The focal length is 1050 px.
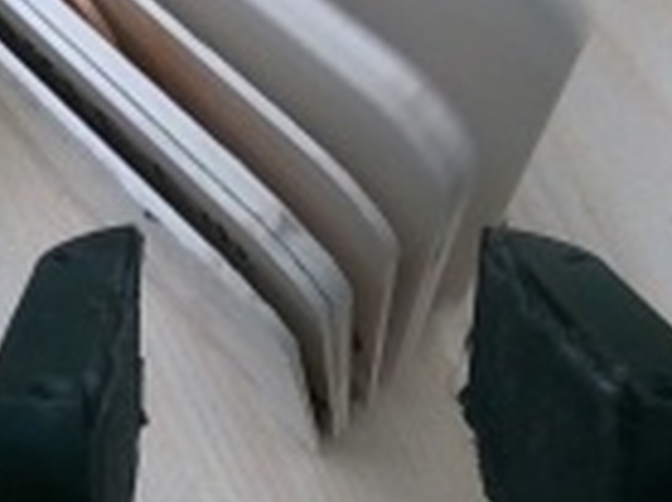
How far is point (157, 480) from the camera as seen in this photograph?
0.21 meters

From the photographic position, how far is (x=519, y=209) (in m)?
0.22

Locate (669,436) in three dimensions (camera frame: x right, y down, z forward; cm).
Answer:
(2.2, 1.3, 7.4)

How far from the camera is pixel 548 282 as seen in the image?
3.57 inches

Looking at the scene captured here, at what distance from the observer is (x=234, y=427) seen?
21.0 centimetres

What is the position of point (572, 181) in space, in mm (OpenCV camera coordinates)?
(47, -14, 221)

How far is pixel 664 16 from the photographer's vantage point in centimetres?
23.0

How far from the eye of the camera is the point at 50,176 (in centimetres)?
22.4

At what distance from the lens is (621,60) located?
227mm

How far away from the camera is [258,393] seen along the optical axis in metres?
0.21

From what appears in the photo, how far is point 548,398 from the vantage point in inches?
3.34

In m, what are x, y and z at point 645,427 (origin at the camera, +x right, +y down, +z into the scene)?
(0.021, 0.012, 0.074)
